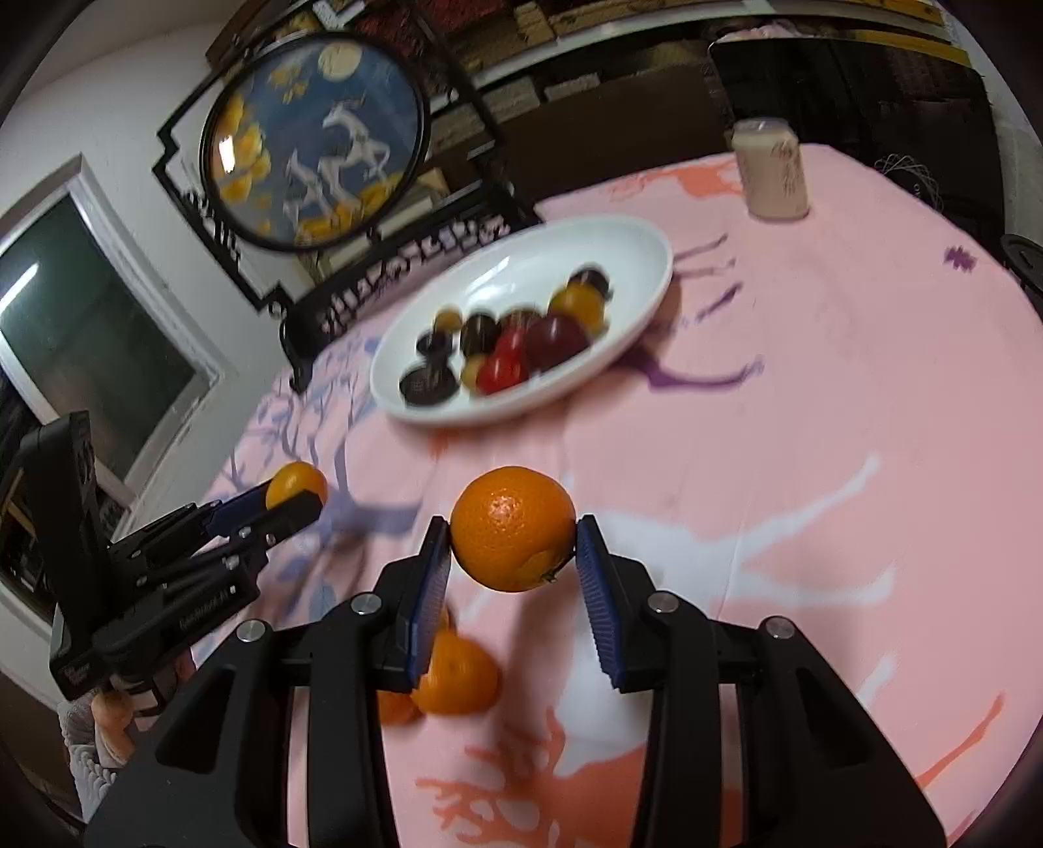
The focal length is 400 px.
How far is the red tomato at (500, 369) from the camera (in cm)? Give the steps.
Actual size ≈ 3.0 cm
Endpoints: (476, 379), (522, 362)
Size in the image = √((522 - 476)² + (379 - 362)²) = 49 px
Depth = focal length × actual size / size in the image = 400 × 3.0 / 49 = 24.5 cm
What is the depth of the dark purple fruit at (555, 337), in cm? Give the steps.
Actual size ≈ 3.7 cm
Endpoints: (525, 356), (579, 324)
Size in the image = √((579 - 525)² + (356 - 324)²) = 63 px
Depth = focal length × actual size / size in the image = 400 × 3.7 / 63 = 23.5 cm
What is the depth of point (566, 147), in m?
0.917
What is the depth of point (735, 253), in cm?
26.3
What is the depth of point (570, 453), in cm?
21.3
